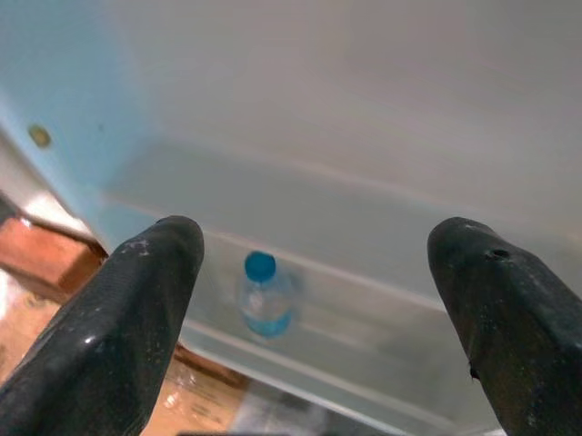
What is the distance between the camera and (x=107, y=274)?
2.69 inches

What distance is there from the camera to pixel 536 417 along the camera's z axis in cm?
6.2

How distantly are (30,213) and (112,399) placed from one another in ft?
2.725

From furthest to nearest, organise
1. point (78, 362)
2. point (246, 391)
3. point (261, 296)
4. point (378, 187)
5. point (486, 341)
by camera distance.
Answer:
point (246, 391)
point (261, 296)
point (378, 187)
point (486, 341)
point (78, 362)

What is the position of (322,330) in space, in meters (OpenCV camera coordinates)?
(0.034, 0.146, 0.476)

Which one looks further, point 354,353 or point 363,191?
point 354,353

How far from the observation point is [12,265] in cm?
71.9

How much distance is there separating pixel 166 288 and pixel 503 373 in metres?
0.068

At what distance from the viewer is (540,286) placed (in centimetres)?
6.5

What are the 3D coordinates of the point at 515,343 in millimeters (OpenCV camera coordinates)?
(39, 23, 65)

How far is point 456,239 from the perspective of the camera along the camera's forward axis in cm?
9.0

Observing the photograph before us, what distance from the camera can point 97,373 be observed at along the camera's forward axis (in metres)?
0.056

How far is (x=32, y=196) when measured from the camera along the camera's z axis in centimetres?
72.1

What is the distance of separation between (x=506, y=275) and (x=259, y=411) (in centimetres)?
79.0

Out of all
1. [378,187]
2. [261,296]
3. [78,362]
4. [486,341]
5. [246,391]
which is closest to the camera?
[78,362]

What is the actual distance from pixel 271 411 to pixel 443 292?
758mm

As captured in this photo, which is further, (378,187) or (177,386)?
(177,386)

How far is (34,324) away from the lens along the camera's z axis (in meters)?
0.845

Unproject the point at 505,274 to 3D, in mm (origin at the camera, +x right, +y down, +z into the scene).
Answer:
(39, 11, 70)

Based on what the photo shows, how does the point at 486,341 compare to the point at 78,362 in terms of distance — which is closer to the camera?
the point at 78,362

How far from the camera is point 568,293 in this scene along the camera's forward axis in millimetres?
64

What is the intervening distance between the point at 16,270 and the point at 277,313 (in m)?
0.588

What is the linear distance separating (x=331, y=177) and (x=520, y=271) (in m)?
0.226
